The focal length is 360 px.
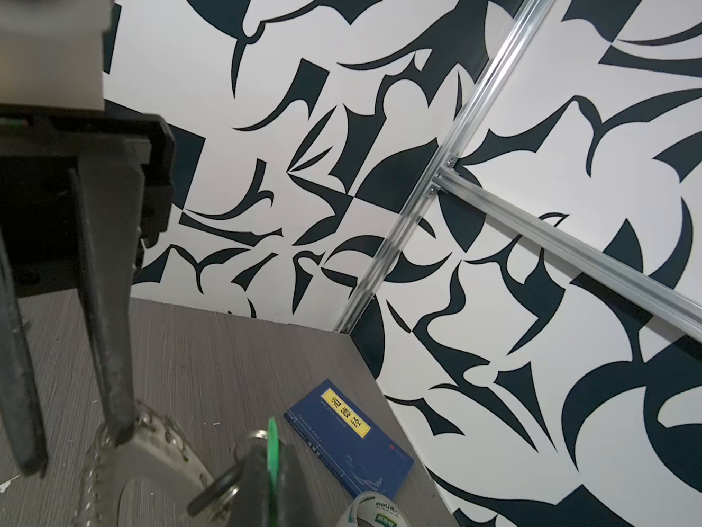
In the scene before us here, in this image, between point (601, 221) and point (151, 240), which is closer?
point (151, 240)

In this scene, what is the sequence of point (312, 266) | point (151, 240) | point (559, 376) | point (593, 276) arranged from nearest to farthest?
point (151, 240) < point (593, 276) < point (559, 376) < point (312, 266)

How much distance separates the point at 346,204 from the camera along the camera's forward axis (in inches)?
30.58

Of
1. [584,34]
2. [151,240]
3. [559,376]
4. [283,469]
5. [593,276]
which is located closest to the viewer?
[283,469]

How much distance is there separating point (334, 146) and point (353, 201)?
0.127 metres

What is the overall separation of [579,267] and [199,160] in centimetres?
59.8

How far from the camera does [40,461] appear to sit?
73 millimetres

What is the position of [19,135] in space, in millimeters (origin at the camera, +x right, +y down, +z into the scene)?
(-101, -37, 89)

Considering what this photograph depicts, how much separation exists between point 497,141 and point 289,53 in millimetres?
415

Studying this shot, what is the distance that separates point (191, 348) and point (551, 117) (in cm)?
70.2

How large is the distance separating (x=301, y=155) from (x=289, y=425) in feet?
1.475

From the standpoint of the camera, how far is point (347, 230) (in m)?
0.813

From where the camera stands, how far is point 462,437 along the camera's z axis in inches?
26.35

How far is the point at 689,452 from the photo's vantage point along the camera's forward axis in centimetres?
48.4

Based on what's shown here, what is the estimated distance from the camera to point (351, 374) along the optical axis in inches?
30.31

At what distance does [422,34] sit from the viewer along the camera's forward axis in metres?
0.667

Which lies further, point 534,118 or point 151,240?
point 534,118

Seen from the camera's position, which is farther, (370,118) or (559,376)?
(370,118)

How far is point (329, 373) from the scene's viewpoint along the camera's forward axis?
0.727m

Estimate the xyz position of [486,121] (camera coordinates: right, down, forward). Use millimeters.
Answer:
(252, -261, 769)

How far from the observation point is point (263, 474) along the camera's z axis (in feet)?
0.254

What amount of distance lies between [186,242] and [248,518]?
675mm

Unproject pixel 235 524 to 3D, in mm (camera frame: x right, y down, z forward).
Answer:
(-22, 46, 64)
